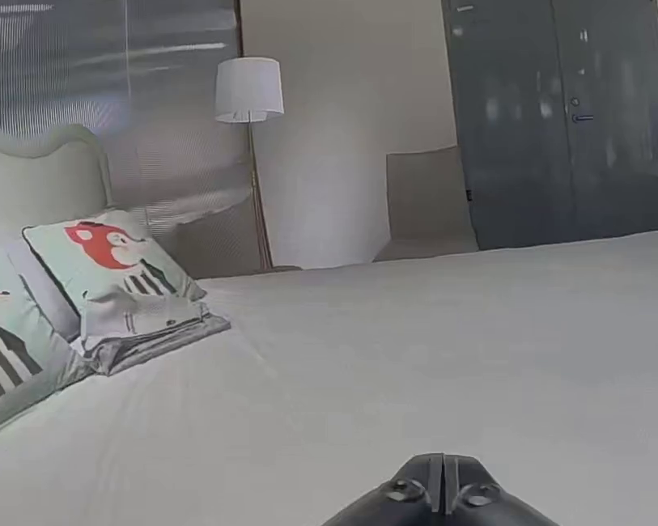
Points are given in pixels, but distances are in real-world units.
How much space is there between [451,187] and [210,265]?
4.413ft

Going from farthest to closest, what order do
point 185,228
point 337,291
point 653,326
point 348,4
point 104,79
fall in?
point 348,4, point 185,228, point 104,79, point 337,291, point 653,326

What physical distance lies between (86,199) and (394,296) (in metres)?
1.222

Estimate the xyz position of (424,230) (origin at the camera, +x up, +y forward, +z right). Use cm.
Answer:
(15.3, 209.9, 43.9)

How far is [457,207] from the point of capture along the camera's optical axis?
2060 millimetres

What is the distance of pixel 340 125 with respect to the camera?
290.5cm

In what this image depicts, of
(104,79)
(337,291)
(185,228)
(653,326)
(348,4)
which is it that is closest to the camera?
(653,326)

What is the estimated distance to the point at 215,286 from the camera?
59.02 inches

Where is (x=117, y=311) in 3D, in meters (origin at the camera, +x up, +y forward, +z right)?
(-0.115, 1.061, -0.517)

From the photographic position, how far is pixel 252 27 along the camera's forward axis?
9.645 feet

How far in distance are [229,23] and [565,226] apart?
2.616 m

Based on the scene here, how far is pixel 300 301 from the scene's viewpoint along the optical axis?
3.805 feet

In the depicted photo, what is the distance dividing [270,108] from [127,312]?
61.14 inches

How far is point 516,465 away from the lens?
405 millimetres

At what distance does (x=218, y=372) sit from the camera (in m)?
0.806

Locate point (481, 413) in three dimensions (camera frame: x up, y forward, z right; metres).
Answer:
(-0.184, 0.515, 0.178)

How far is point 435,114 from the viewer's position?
8.952 ft

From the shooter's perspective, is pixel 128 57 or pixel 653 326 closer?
pixel 653 326

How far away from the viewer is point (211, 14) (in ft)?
8.641

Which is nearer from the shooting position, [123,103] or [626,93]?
[123,103]

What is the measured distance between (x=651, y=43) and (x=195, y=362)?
3.076 metres

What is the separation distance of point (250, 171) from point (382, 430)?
8.884 feet

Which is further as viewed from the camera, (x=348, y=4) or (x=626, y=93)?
(x=348, y=4)
